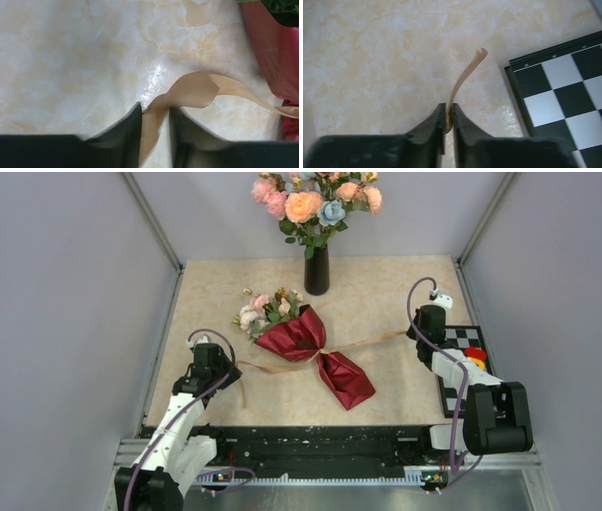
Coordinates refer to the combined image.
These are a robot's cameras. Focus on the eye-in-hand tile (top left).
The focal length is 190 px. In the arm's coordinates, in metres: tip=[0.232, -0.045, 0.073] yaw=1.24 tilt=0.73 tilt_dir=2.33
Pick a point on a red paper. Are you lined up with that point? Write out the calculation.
Red paper: at (294, 50)
Spot straight below the gripper: (136, 86)
Gap right in the image ≈ 0.107 m
Gap up in the image ≈ 0.043 m
Image right, in the arm's axes = (cos(yaw), sin(yaw)) = (cos(1.24), sin(1.24)) = (0.325, 0.946)
Image up, in the arm's axes = (-sin(yaw), cos(yaw)) = (-0.946, 0.325)
Move = gap right * image right + gap up * image up = 0.107 * (0.325, 0.946) + 0.043 * (-0.946, 0.325) = (-0.006, 0.115) m
Target = tip + move = (0.232, -0.045) + (-0.006, 0.115) = (0.226, 0.070) m
Distance to move = sqrt((-0.006)^2 + 0.115^2) = 0.115 m
Lined up (within 0.02 m)? 0.115 >= 0.02, so no
